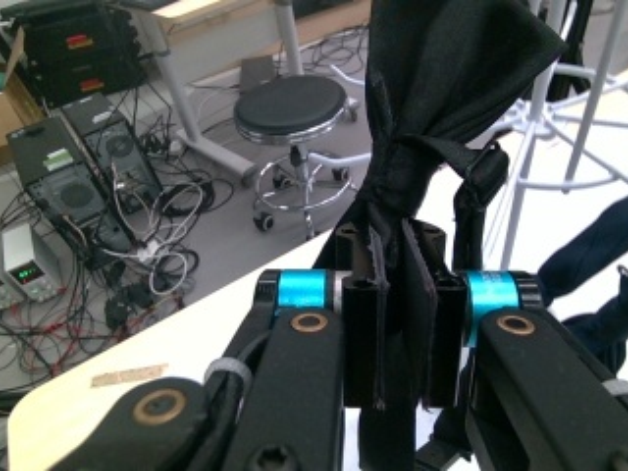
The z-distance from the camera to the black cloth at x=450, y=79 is 0.10 meters.
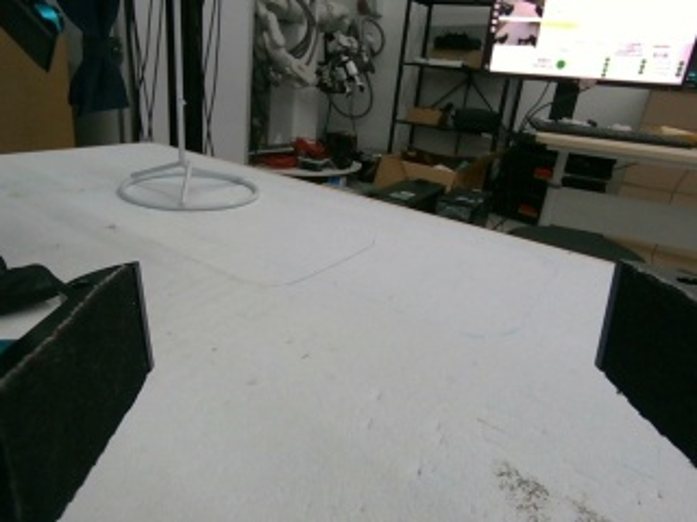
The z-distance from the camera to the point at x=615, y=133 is 1.39 meters.
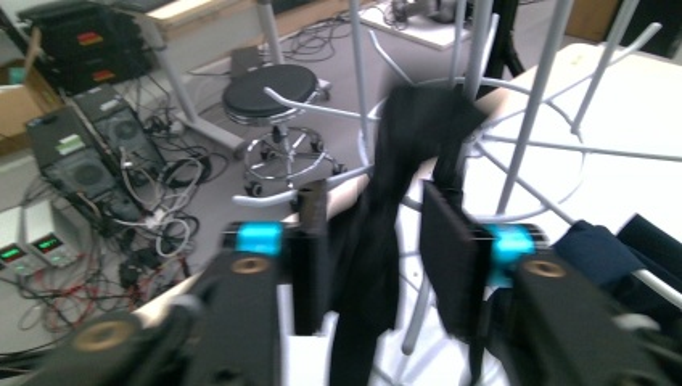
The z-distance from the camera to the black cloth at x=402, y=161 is 0.11 meters.
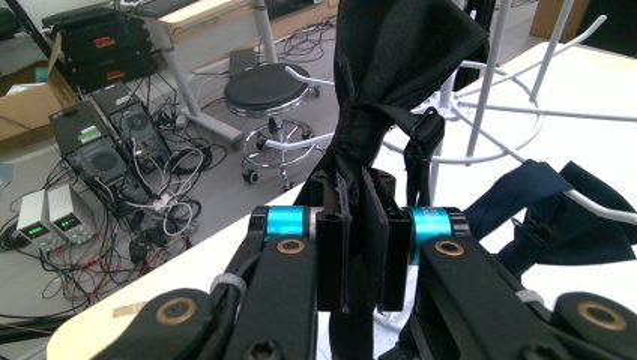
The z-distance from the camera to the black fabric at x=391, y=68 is 0.10 meters.
